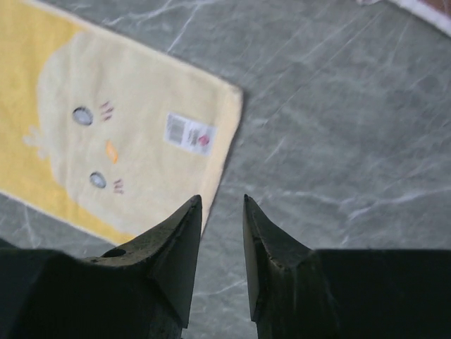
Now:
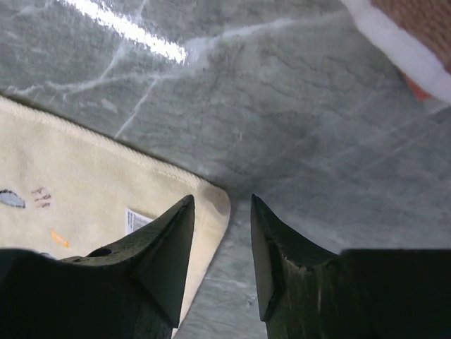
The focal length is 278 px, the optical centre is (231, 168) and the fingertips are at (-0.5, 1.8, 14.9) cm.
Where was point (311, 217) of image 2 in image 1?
[299, 108]
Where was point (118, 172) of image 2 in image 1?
[166, 80]
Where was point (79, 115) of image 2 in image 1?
[145, 36]
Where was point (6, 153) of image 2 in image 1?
[90, 72]
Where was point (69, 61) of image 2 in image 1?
out of view
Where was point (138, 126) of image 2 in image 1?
[184, 41]
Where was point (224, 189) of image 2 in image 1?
[238, 87]
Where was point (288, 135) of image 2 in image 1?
[280, 37]
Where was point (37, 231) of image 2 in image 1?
[96, 146]
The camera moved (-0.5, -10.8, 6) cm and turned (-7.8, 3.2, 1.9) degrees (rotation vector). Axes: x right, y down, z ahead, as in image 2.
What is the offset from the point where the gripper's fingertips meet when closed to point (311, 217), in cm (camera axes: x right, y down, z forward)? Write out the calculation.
Same point in image 1: (299, 108)
Lens distortion: small
With the camera's turn undone = (299, 108) rotated by (7.8, -3.2, -1.9) degrees = (282, 66)
Disparity in y = 66 - 217 = -151 px
Pixels from centre = 66 - 168 = -102 px
Depth = (focal length * move down - pixels from centre * move ahead) / disparity = (278 * (-10.8) - (-102) * 6) / (-151) = (-3002.4 - (-612)) / (-151) = -2390.4 / (-151) = 15.8 cm
Right of the camera = (x - centre x) * depth / focal length = (311 - 231) * 15.8 / 278 = 4.5 cm
Down from the camera = (y - centre y) * depth / focal length = (217 - 168) * 15.8 / 278 = 2.8 cm
Offset = (right, down, depth) - fingertips = (4.5, 2.8, 15.8) - (-0.5, 1.8, 14.9) = (5.0, 1.0, 0.9) cm
Is that point where the fingertips would close? no
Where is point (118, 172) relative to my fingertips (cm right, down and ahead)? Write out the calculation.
Same point in image 1: (166, 80)
Lens distortion: small
With the camera's turn undone = (166, 80) rotated by (7.8, -3.2, -1.9) degrees = (142, 37)
Disparity in y = 37 - 172 = -135 px
Pixels from centre = 37 - 168 = -131 px
Depth = (focal length * move down - pixels from centre * move ahead) / disparity = (278 * (-10.8) - (-131) * 6) / (-135) = (-3002.4 - (-786)) / (-135) = -2216.4 / (-135) = 16.4 cm
Right of the camera = (x - centre x) * depth / focal length = (118 - 231) * 16.4 / 278 = -6.7 cm
Down from the camera = (y - centre y) * depth / focal length = (172 - 168) * 16.4 / 278 = 0.2 cm
Offset = (right, down, depth) - fingertips = (-6.7, 0.2, 16.4) - (-0.5, 1.8, 14.9) = (-6.2, -1.6, 1.5) cm
Is that point where the fingertips would close? no
